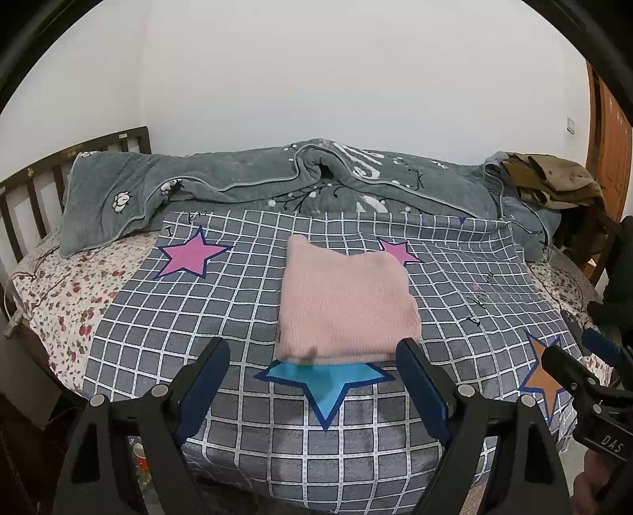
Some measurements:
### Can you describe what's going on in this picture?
A bed with a dark slatted end stands against plain white walls, covered in several layers of patterned bedding. A folded piece of fabric lies on top of a grid-patterned cloth with colourful stars, and a thick blanket is bunched along the back. Black and blue gripper jaws reach in from the bottom, and part of a hand shows at the lower right.

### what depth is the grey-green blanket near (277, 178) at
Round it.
0.62m

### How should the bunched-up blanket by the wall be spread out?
Grip it by its near edge and pull it gently toward the front of the bed, smoothing out the folds as it opens.

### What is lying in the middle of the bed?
A folded pink knitted item

